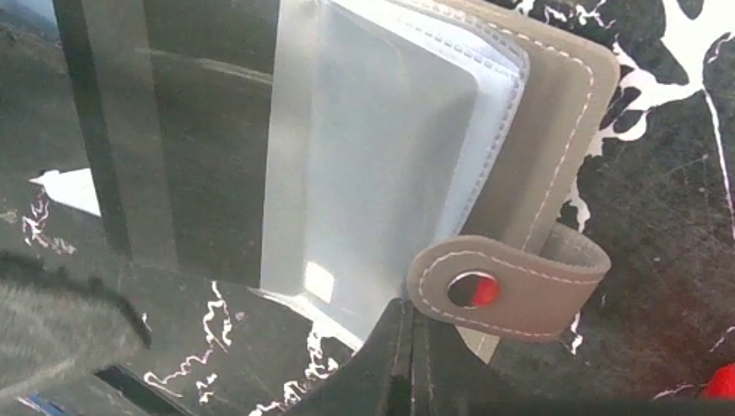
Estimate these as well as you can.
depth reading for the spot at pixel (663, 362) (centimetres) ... 14
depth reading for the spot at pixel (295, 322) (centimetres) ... 20
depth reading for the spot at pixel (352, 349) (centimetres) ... 19
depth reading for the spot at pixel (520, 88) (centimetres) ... 11
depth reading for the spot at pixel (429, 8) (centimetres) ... 11
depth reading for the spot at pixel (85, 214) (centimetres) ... 22
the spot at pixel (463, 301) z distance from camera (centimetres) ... 12
